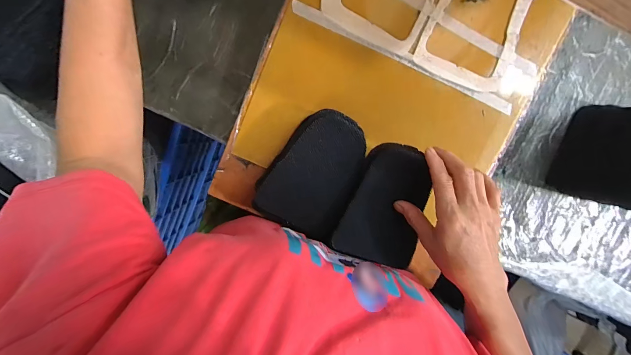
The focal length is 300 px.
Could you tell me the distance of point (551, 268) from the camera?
1.604 feet

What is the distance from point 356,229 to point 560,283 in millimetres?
396

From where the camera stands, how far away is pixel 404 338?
0.245 m

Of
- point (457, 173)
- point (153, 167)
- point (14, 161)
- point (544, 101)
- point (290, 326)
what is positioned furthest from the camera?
point (153, 167)

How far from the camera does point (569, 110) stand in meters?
0.463

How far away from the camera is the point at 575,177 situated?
1.421 feet

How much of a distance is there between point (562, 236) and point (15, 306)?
656 millimetres

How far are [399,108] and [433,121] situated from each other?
5.0 centimetres

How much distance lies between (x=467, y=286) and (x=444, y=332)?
55 mm

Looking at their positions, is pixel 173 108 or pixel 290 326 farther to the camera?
pixel 173 108

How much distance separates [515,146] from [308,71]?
0.346 meters

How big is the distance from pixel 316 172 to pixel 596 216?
1.574ft

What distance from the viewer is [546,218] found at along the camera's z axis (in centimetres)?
48.2

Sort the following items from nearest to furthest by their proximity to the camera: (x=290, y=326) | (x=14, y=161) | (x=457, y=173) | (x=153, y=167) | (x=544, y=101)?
(x=290, y=326) < (x=457, y=173) < (x=14, y=161) < (x=544, y=101) < (x=153, y=167)

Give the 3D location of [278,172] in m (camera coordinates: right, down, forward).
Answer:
(-0.045, -0.006, 0.359)

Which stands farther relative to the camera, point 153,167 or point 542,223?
point 153,167

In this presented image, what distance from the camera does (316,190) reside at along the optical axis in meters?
0.354

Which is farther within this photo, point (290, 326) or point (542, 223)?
point (542, 223)

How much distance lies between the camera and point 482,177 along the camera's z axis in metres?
0.316

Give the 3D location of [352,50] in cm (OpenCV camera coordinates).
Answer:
(5.0, -16.9, 39.5)

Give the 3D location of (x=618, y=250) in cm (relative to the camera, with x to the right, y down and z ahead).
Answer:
(50.1, 12.0, 48.9)

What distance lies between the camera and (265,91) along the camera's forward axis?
1.299 feet

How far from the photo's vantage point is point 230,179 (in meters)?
0.416
